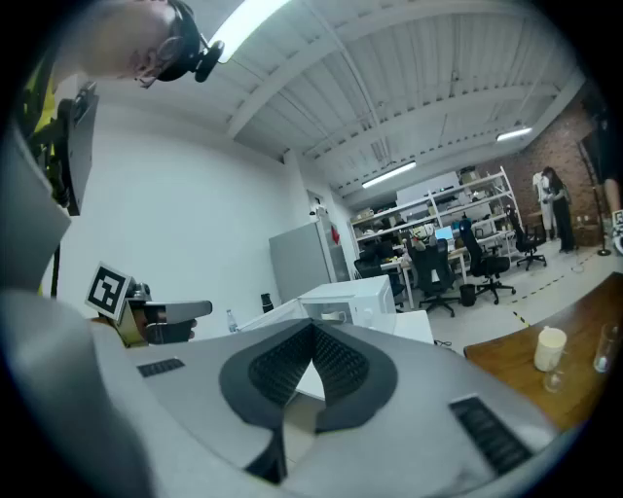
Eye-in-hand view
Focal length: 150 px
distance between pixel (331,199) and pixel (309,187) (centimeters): 67
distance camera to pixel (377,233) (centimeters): 320
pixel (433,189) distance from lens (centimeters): 349
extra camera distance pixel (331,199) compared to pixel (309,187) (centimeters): 55
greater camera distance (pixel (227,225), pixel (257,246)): pixel (257,246)
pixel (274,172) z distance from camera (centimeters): 181
